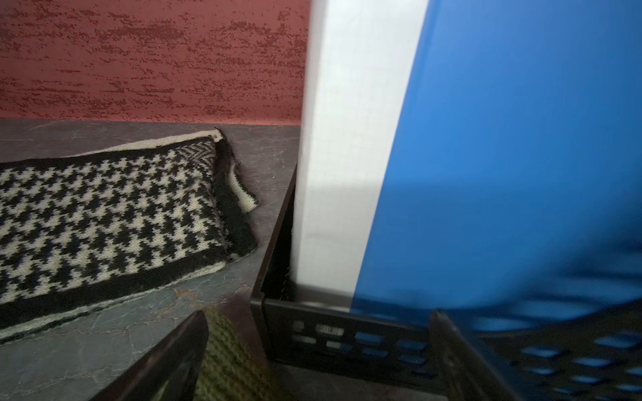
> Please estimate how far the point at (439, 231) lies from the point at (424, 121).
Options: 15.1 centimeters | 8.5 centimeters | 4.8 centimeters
4.8 centimeters
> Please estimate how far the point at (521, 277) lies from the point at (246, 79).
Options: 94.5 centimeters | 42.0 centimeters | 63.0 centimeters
42.0 centimeters
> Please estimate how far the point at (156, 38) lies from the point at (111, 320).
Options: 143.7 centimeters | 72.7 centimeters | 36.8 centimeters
36.8 centimeters
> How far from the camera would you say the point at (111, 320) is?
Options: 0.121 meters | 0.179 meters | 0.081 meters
0.179 meters
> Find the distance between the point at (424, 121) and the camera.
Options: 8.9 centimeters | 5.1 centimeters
8.9 centimeters
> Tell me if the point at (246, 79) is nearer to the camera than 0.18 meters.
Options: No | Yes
No
